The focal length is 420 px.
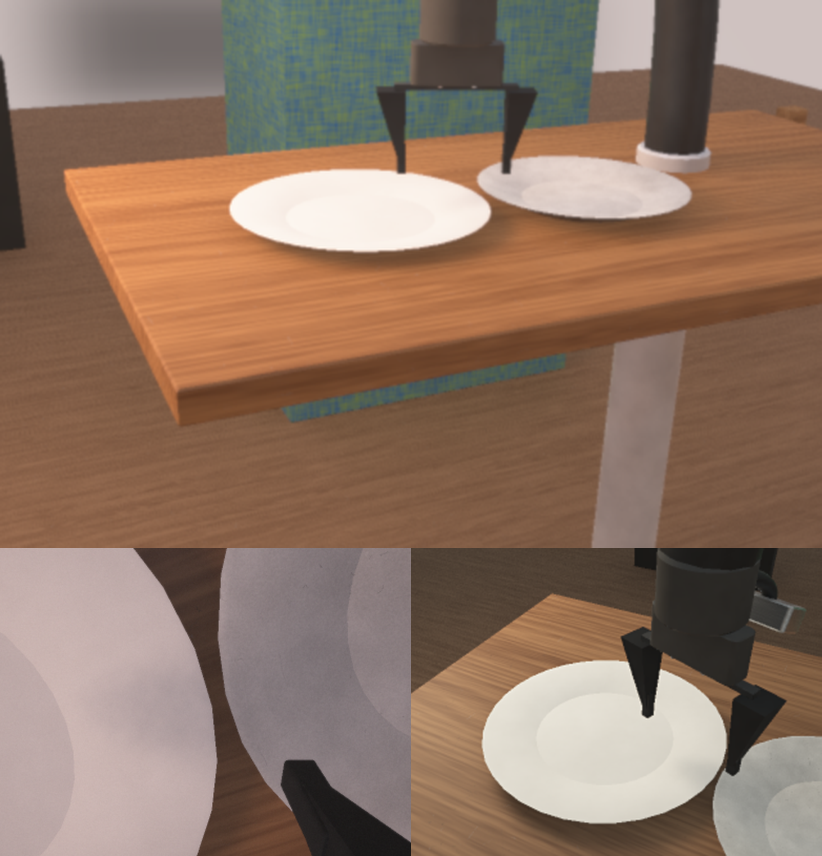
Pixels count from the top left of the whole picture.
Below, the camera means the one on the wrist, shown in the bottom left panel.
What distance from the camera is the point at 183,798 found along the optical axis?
167 millimetres

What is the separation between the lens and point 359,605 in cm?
15.3

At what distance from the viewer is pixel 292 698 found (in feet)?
0.509

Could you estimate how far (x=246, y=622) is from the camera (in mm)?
135

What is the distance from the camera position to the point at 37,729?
157 mm

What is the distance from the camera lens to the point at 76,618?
134 mm

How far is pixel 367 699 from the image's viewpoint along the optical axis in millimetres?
170

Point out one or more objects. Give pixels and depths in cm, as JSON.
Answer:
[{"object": "plate", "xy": [4, 684], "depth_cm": 14.7}]
